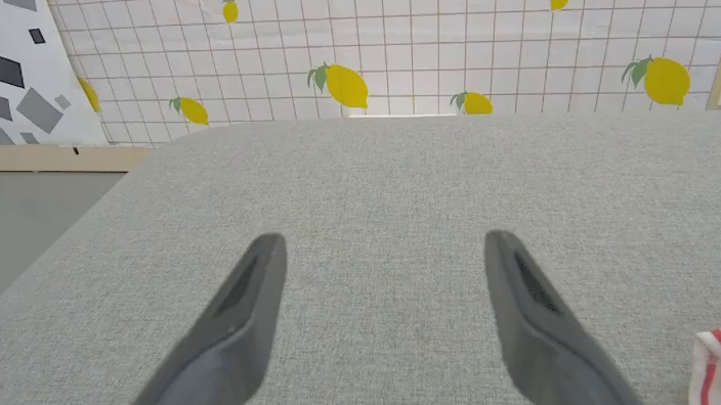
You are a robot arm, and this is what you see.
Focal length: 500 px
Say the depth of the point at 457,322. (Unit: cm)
About 25cm.
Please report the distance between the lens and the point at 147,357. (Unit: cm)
About 26cm.
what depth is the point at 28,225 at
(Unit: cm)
About 112cm.
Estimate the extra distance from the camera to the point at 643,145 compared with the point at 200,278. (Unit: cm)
About 8cm.
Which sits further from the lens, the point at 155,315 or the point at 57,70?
The point at 57,70.
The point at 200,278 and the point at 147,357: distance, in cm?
About 6cm.
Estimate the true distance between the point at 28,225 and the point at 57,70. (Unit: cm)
About 36cm.
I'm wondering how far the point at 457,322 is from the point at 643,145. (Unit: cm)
About 24cm.
